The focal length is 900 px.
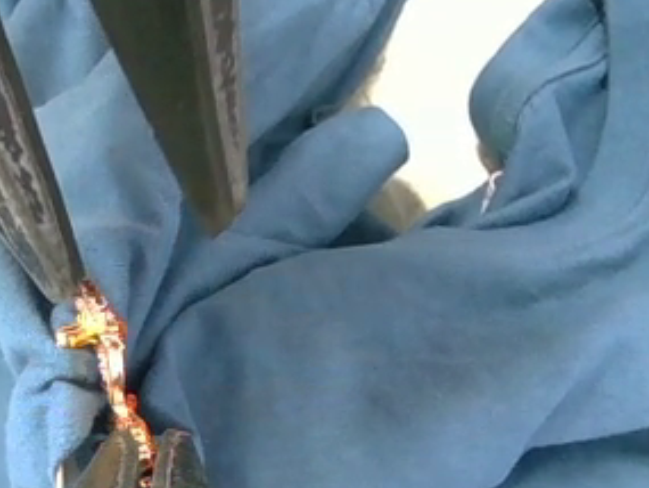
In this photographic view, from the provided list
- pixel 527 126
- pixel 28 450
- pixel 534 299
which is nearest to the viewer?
pixel 28 450

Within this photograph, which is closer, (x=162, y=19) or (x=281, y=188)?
(x=162, y=19)

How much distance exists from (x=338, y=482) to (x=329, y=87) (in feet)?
0.518

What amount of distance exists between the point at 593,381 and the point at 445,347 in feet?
0.117

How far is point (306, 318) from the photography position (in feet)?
0.746

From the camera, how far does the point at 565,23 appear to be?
0.995 feet

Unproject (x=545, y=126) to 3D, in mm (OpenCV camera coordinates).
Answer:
(64, -34, 285)

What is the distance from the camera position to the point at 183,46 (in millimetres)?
130

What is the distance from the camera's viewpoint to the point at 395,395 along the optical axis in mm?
220

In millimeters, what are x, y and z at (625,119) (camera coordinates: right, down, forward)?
(90, -37, 294)

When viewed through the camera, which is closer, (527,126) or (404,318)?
(404,318)

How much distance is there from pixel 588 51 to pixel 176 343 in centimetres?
16.6

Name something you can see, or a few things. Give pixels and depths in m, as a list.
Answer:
- small orange brooch (96, 327): 0.149 m

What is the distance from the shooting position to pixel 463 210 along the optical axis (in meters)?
0.295

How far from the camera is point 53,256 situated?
13.9cm

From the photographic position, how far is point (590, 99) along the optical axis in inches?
11.61

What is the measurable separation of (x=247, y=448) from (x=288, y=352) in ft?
0.090

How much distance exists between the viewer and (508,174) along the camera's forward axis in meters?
0.279
